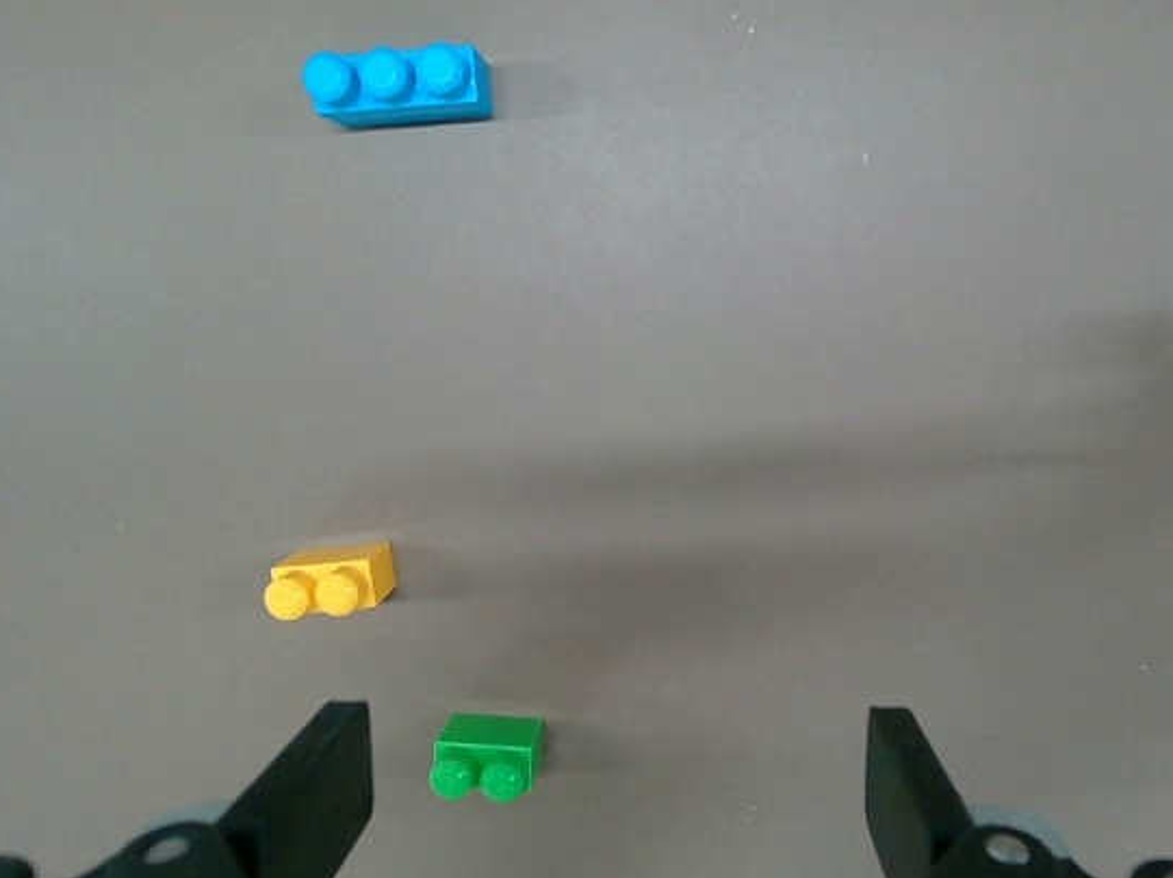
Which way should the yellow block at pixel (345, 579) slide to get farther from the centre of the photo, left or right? left
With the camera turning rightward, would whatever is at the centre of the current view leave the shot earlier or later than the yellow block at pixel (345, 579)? later
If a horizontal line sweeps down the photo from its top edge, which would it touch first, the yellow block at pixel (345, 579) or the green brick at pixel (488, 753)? the yellow block
